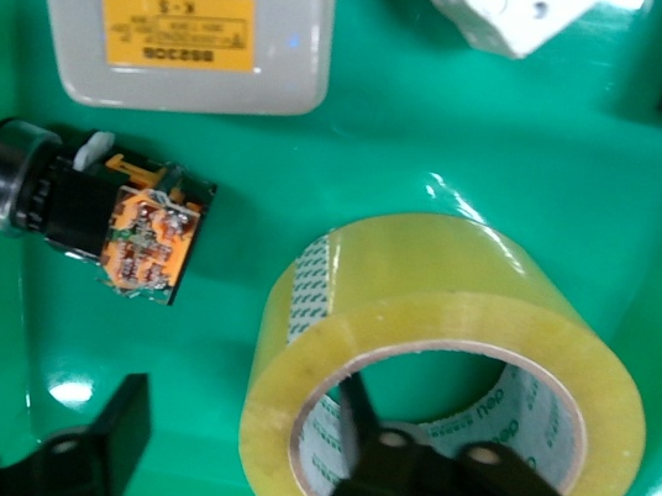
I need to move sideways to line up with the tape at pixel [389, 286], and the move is 1.6 inches right.
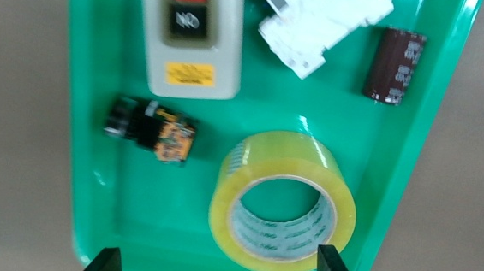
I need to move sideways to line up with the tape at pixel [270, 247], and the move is 1.4 inches right.
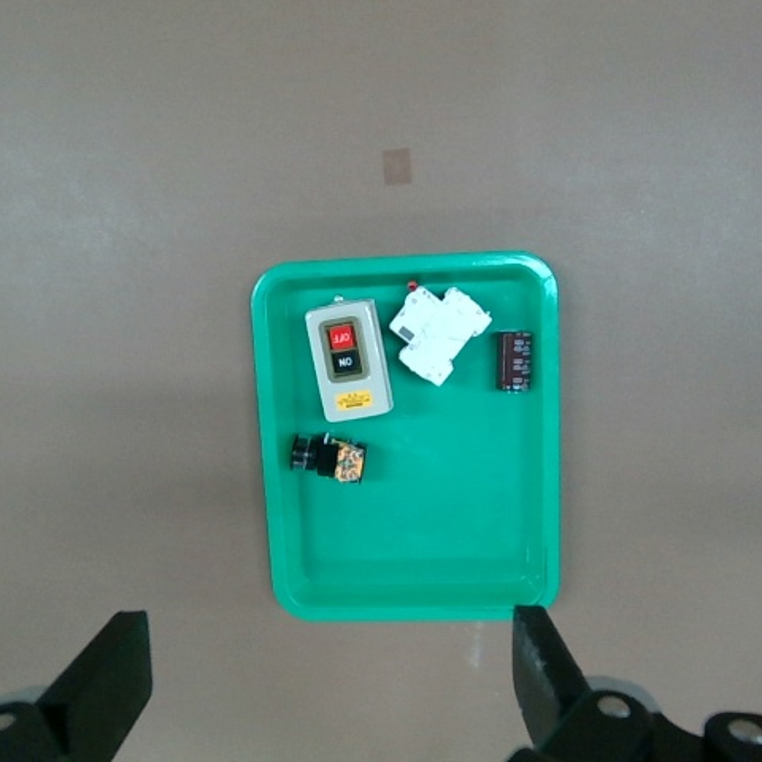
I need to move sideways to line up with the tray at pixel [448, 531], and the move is 3.2 inches right.
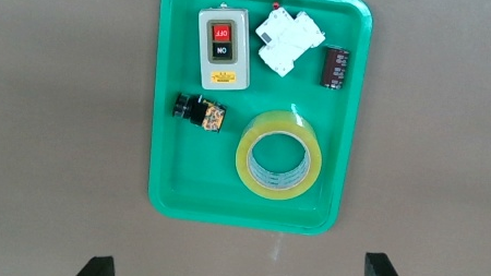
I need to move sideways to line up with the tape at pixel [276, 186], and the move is 0.8 inches right.
